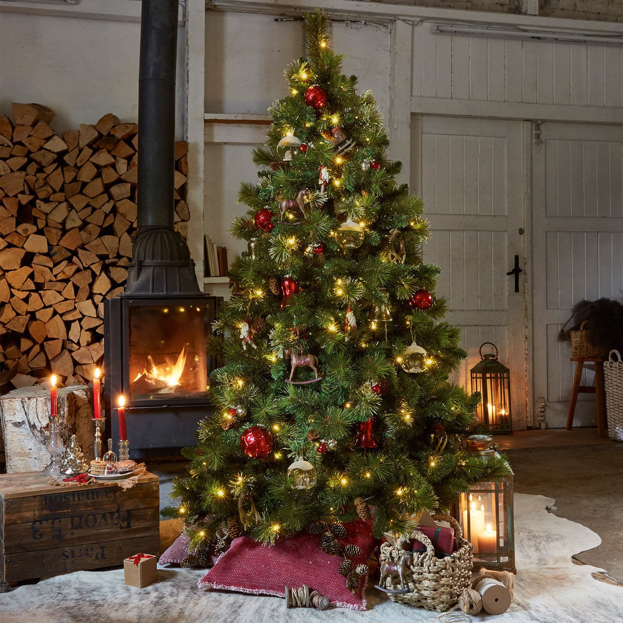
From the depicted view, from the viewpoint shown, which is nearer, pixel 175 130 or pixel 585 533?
pixel 585 533

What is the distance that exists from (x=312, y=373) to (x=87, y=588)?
1013 millimetres

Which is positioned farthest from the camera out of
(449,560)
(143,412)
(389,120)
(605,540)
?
(389,120)

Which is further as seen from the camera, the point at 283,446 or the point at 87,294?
the point at 87,294

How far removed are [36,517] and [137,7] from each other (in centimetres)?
313

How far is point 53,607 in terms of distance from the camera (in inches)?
80.0

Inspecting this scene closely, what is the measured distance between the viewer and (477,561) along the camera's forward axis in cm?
228

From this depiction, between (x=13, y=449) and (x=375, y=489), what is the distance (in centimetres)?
199

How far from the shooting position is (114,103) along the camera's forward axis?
4.15 m

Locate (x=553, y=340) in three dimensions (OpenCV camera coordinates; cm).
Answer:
(177, 21, 493)

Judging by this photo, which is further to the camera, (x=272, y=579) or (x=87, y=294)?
(x=87, y=294)

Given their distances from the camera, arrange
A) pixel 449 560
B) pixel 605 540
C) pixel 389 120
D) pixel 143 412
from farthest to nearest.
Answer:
pixel 389 120 → pixel 143 412 → pixel 605 540 → pixel 449 560

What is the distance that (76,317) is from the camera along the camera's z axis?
3.92 meters

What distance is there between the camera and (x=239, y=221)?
2.65 m

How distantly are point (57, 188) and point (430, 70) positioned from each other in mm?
2585

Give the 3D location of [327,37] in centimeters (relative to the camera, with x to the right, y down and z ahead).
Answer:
(6, -107, 265)

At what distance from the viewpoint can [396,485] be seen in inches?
86.7

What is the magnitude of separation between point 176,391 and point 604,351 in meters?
2.93

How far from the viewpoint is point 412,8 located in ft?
14.9

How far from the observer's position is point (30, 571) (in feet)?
7.34

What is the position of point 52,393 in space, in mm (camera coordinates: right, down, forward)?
(-924, 292, 2410)

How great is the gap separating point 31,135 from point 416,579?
3215 millimetres

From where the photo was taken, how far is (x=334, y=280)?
2330 millimetres
